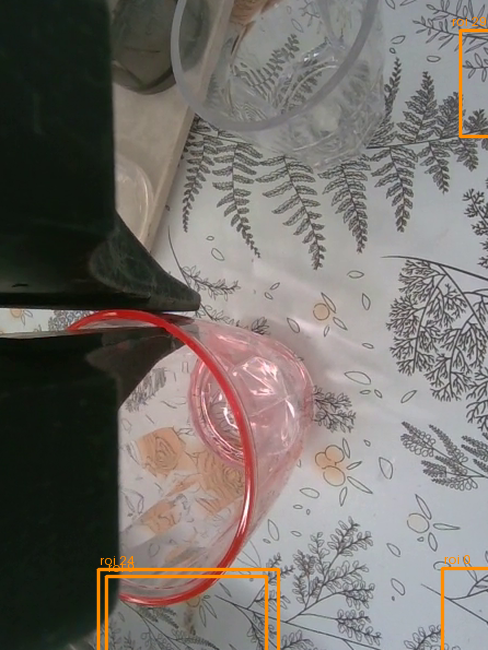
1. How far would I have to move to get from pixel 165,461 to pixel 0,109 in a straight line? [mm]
219 millimetres
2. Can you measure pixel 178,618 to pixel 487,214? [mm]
245 millimetres
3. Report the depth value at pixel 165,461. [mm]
229 millimetres
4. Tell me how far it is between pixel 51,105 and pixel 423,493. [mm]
185 millimetres
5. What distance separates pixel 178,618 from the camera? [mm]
229 millimetres
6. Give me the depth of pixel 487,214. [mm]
157 millimetres
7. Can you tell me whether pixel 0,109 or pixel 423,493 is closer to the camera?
Pixel 0,109
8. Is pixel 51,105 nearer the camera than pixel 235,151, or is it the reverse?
Pixel 51,105
